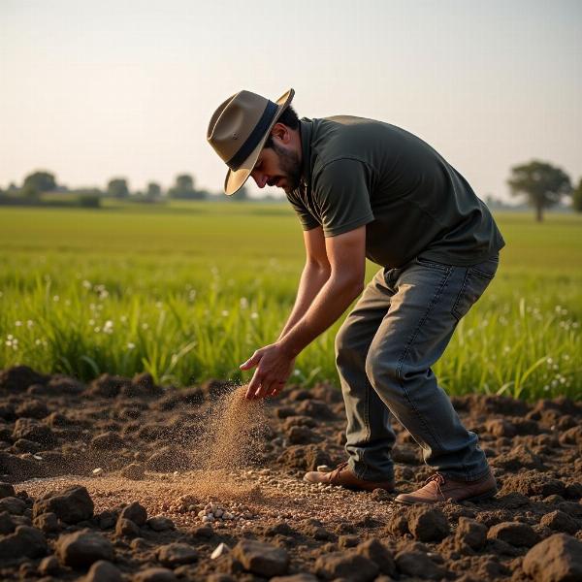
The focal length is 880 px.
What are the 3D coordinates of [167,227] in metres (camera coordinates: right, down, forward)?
(-5.62, -2.89, 39.91)

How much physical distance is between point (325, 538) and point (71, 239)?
81.7 feet

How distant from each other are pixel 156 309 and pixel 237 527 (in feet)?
13.8

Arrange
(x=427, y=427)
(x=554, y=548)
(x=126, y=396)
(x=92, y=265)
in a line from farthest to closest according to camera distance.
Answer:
(x=92, y=265) → (x=126, y=396) → (x=427, y=427) → (x=554, y=548)

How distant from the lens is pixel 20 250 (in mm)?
20578

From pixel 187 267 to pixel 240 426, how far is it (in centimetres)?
1191

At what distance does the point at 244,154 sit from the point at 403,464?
6.90ft

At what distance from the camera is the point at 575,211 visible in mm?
68500

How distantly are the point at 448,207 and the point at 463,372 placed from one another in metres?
2.89

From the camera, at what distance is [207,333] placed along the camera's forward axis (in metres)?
6.59

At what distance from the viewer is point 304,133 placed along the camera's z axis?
3641 mm

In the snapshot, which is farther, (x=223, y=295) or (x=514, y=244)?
(x=514, y=244)

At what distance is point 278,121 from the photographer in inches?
143

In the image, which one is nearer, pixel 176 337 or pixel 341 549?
pixel 341 549

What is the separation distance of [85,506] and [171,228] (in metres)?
36.6

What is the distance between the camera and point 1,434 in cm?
485

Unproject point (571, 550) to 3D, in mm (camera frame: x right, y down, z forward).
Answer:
(921, 851, 2879)

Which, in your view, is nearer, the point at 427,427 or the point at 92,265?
the point at 427,427

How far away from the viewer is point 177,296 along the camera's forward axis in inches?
292

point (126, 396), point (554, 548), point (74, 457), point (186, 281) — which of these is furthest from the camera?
point (186, 281)

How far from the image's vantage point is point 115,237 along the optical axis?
29594mm

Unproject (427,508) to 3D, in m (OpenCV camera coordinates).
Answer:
(0.52, 0.82, 3.32)

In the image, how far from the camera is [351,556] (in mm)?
2846
